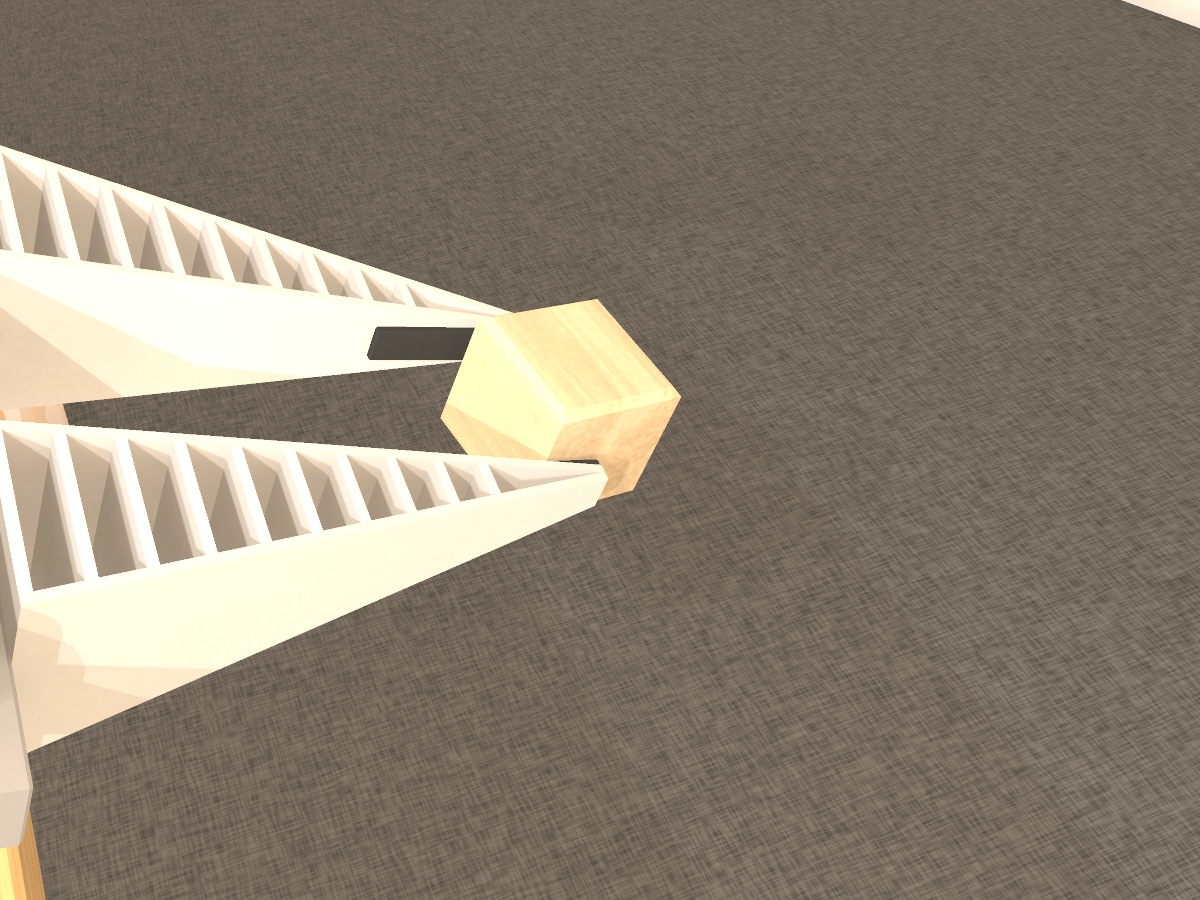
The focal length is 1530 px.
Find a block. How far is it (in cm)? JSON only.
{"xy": [560, 392], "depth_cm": 22.9}
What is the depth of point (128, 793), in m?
1.08
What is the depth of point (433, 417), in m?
1.40
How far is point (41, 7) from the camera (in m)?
2.08
